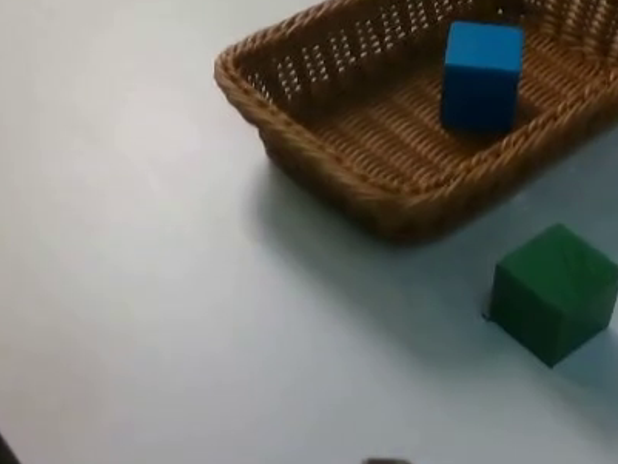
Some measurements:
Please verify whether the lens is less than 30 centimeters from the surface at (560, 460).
No
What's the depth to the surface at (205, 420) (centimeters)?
49.8 centimeters
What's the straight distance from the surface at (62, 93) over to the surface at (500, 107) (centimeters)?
31.3 centimeters
